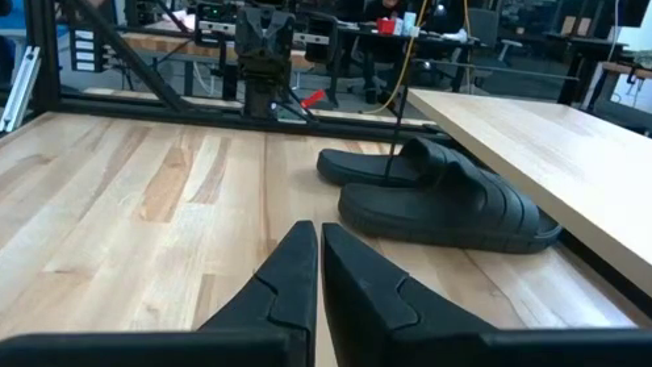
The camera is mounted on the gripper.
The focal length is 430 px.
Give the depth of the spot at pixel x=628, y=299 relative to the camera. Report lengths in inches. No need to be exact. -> About 17in.
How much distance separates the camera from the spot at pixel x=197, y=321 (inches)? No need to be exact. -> The spot at pixel x=197, y=321 sits about 12in away.
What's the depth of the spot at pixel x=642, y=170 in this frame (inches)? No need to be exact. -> The depth is 13in.
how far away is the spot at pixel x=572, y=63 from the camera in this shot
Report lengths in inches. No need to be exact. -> Depth: 162in.
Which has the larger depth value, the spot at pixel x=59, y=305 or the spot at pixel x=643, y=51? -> The more distant is the spot at pixel x=643, y=51.
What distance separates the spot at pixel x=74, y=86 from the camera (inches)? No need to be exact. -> 30in.
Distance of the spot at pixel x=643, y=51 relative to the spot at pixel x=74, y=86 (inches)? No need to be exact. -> Somewhere around 161in.
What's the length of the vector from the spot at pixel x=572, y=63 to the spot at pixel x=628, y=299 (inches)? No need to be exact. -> Around 171in, point to point.
